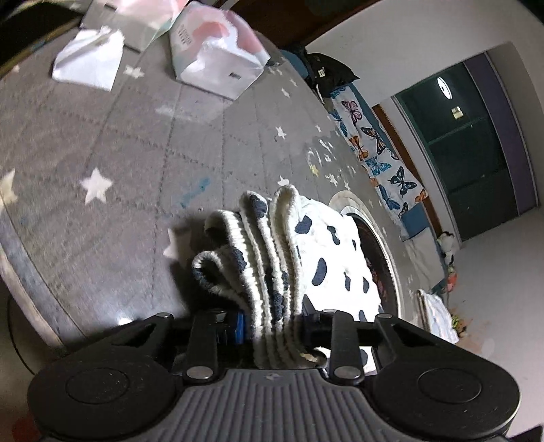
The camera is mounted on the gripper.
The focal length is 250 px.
I want to know how far the spot at <359, 86> is from the spot at <477, 287>.
(a) 1.53 meters (b) 0.69 meters (c) 1.03 meters (d) 2.29 meters
d
Check: the spot at <477, 287> nearer than 3.2 meters to camera?
(a) No (b) Yes
b
What distance separates the spot at <359, 86> from the camera?
(a) 1.79 meters (b) 3.26 meters
a
In this picture, how far from the camera is the spot at <464, 285>?
(a) 16.72 meters (b) 8.43 meters (c) 4.25 meters (d) 2.14 meters
d
Tell me how far it is between the spot at <451, 127> and the spot at <275, 248>.
(a) 1.93 meters (b) 7.41 meters (c) 3.03 meters (d) 4.74 meters
c
Give the depth of the spot at <451, 127> relative to the camera.
(a) 1.23 meters (b) 2.10 meters
b
Nearer to camera: the spot at <472, 346>, or the spot at <147, 52>?
(a) the spot at <147, 52> (b) the spot at <472, 346>
a
How far away does the spot at <275, 248> sit from the point where this was shot?
(a) 0.20 meters (b) 0.33 meters (c) 0.13 meters (d) 0.08 meters
c
